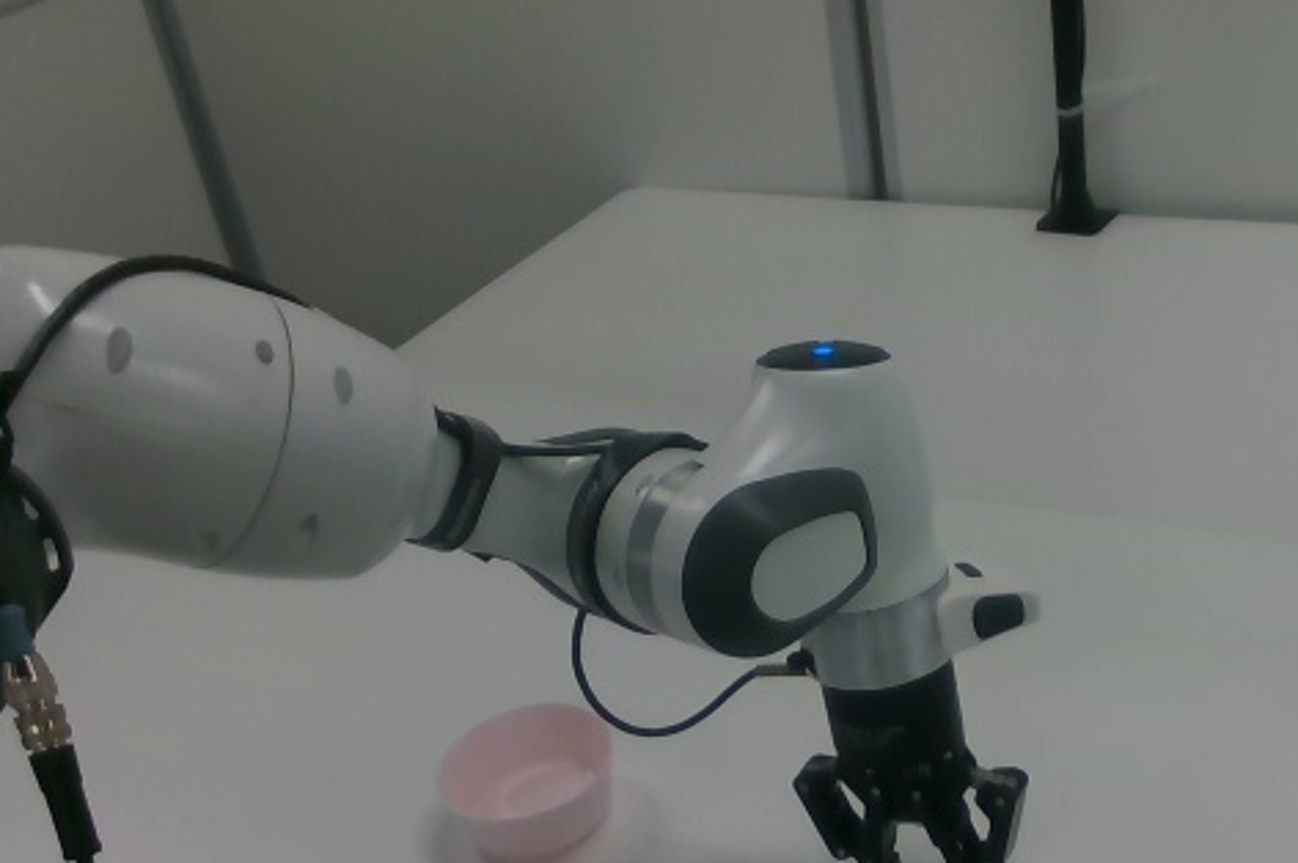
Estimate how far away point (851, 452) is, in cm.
82.3
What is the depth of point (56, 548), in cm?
55.6
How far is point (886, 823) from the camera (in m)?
0.963
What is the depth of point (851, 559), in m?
0.815
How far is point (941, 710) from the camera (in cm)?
90.7
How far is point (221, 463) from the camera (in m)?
0.600
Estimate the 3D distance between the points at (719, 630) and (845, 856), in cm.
24.6
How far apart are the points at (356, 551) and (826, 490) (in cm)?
24.0
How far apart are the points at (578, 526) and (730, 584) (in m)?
0.102
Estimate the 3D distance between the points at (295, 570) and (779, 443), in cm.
24.9
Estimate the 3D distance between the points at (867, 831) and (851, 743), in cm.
7.6
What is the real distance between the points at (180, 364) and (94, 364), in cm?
2.8
